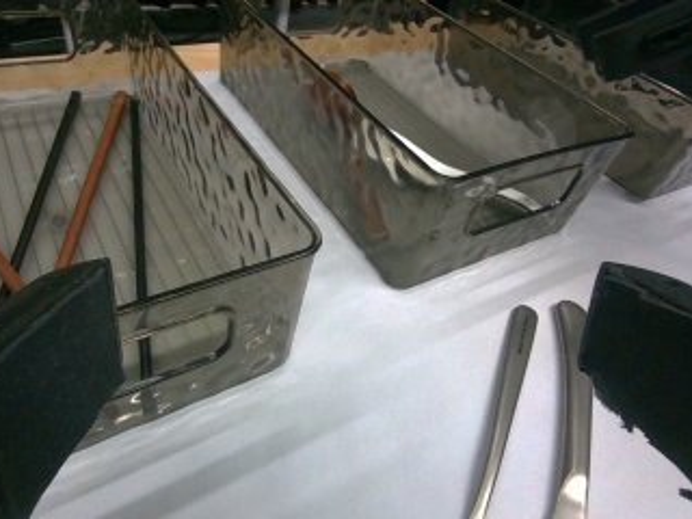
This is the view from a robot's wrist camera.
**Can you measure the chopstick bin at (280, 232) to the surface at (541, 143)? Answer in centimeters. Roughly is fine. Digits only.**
22

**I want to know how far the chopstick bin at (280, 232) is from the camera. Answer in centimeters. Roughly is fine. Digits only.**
19

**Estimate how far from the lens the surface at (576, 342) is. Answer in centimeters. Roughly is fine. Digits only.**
26

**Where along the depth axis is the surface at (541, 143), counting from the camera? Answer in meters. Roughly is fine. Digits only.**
0.33

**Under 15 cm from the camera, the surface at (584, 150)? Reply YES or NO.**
NO

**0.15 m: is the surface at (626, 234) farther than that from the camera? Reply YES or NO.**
YES

